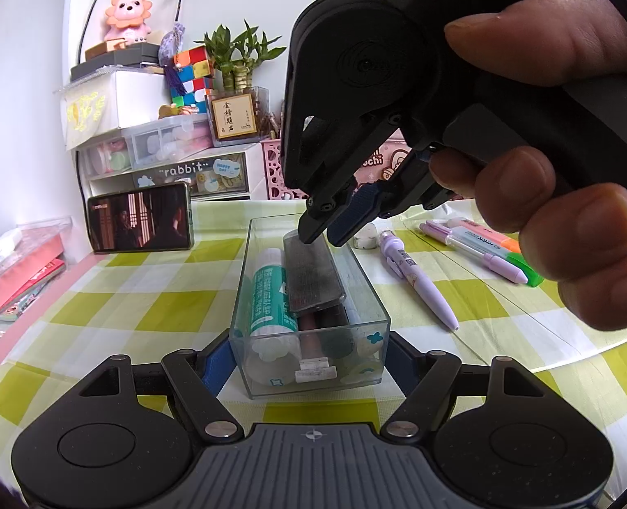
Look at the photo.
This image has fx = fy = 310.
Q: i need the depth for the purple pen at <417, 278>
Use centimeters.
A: Roughly 22.2cm from the viewpoint.
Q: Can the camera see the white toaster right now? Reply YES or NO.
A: NO.
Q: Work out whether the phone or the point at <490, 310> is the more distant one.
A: Probably the phone.
